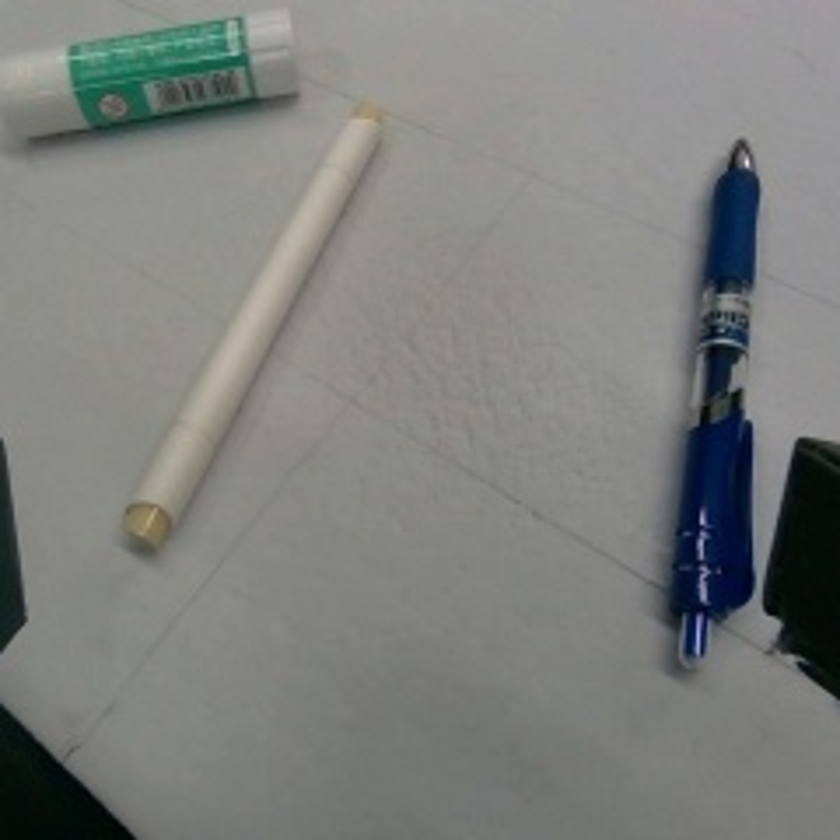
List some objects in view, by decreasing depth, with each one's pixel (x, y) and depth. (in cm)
1. white stick: [222, 386], 19.4 cm
2. blue pen: [712, 575], 16.1 cm

